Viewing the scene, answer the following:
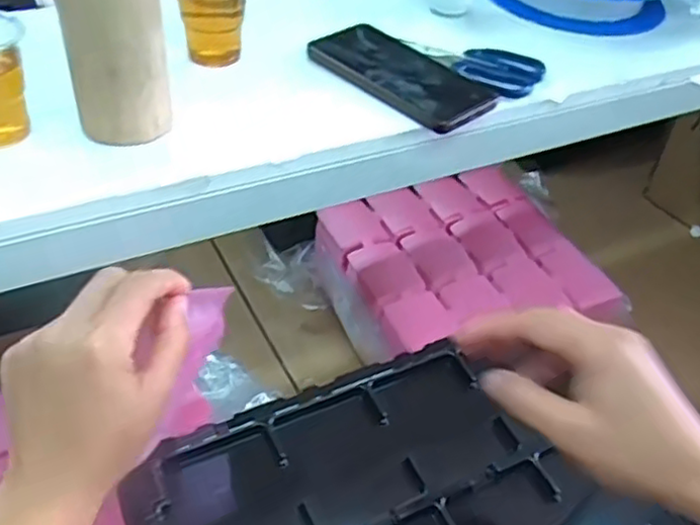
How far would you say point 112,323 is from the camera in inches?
14.13

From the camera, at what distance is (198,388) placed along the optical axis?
2.808ft

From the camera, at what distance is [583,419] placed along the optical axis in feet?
1.16

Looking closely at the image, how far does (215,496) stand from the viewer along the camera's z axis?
0.53 meters

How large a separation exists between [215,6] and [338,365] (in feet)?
1.71

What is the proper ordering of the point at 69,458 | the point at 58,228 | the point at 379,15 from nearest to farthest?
the point at 69,458 → the point at 58,228 → the point at 379,15

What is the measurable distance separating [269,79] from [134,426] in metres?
0.34

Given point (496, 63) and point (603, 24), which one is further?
point (603, 24)

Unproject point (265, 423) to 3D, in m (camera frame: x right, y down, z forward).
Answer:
(-0.060, 0.115, 0.499)

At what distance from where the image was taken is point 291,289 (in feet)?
3.38

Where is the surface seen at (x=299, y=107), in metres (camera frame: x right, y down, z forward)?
(-0.042, -0.131, 0.591)

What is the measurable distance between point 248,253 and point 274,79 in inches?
20.18

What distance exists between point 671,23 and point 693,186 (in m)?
0.48

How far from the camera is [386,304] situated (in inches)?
33.71

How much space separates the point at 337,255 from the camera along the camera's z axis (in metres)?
0.94

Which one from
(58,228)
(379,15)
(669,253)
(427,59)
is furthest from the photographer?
(669,253)

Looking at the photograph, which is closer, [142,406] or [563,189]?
[142,406]

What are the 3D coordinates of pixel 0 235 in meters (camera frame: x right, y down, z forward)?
(-0.251, -0.020, 0.504)

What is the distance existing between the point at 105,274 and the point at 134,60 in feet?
0.52

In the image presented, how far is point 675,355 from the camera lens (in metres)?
1.23

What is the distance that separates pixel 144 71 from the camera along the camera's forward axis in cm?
46.7

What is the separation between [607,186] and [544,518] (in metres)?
0.76

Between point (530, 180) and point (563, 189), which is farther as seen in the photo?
point (563, 189)
